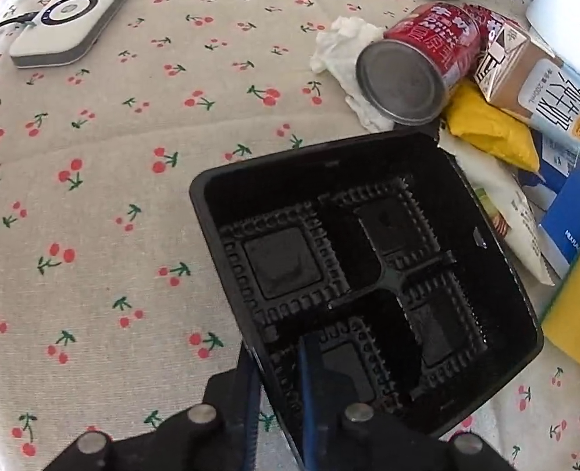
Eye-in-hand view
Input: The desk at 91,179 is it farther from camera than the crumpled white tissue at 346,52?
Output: no
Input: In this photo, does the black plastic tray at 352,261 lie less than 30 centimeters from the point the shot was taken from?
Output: yes
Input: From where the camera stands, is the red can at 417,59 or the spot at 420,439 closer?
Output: spot at 420,439
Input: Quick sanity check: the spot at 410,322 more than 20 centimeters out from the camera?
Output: no
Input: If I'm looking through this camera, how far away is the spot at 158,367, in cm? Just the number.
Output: 12.0
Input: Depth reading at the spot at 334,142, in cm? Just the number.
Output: 13.2
